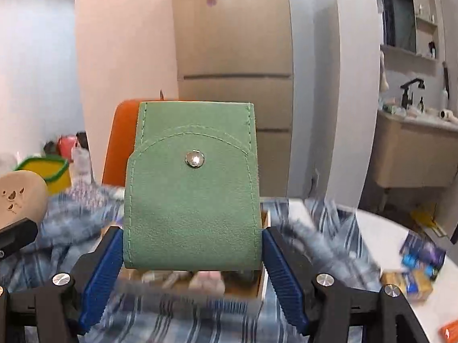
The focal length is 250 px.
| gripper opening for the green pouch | 6.9 centimetres |
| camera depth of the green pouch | 12.0 centimetres |
